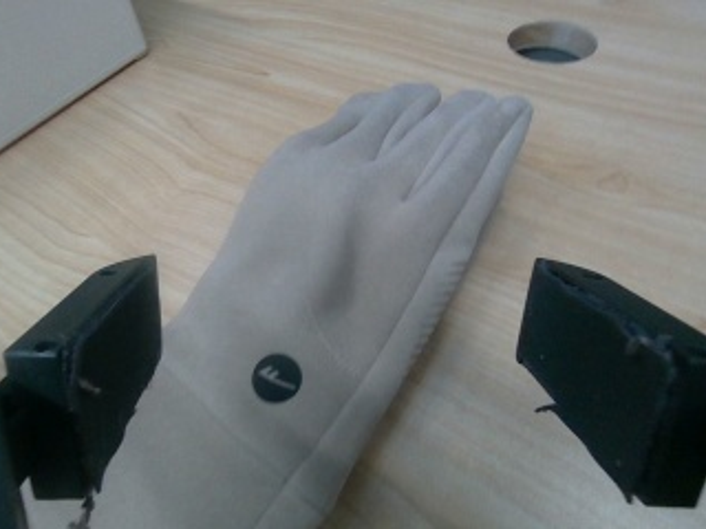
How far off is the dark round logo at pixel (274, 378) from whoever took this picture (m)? 0.145 m, roughly.
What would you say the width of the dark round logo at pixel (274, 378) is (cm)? Something like 1.4 cm.
